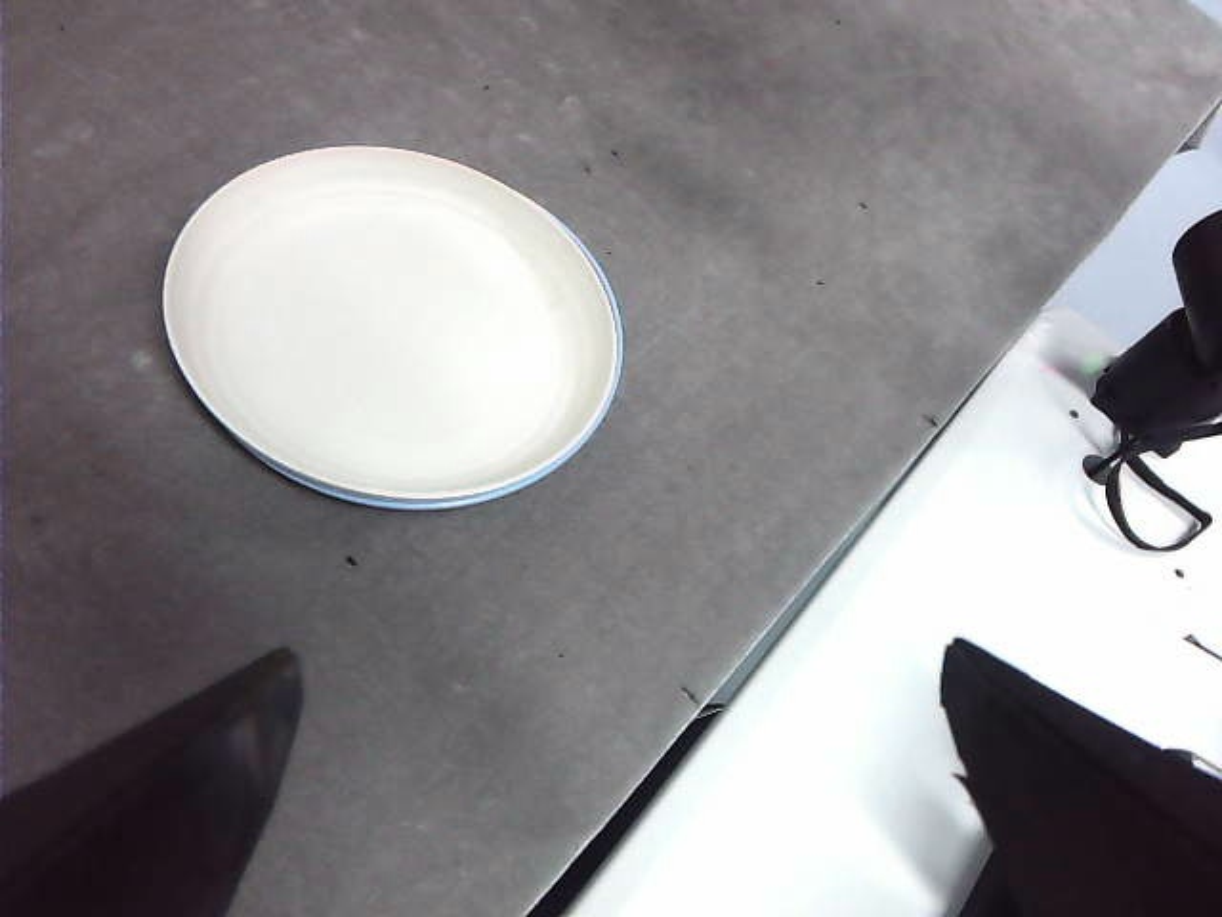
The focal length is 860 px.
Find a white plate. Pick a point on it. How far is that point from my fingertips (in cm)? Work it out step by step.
Where the fingertips would meet: at (632, 667), depth ≈ 12.3 cm
White plate: at (396, 329), depth ≈ 43.0 cm
Ahead = object depth − fingertip depth = 43.0 − 12.3 = 30.7 cm
Right of the fingertips ≈ -11.4 cm
Down from the fingertips ≈ -9.4 cm
Straight-line distance = √(ahead² + right² + down²) = √(30.7² + (-11.4)² + (-9.4)²) = 34.1 cm
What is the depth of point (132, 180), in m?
0.438
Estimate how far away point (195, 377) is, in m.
0.385
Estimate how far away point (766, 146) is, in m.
0.566
